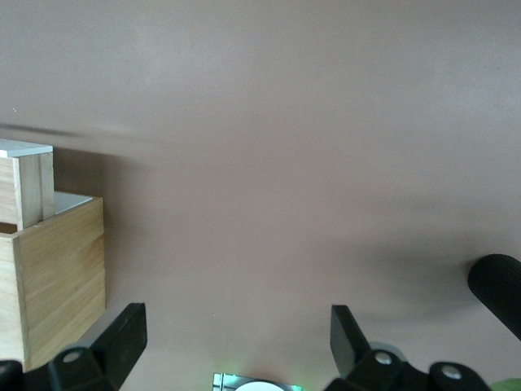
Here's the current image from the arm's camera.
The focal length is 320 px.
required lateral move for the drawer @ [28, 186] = left
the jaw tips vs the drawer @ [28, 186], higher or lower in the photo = lower
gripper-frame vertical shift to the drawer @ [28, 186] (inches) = up 1.7
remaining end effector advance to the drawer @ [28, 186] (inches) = 10.7
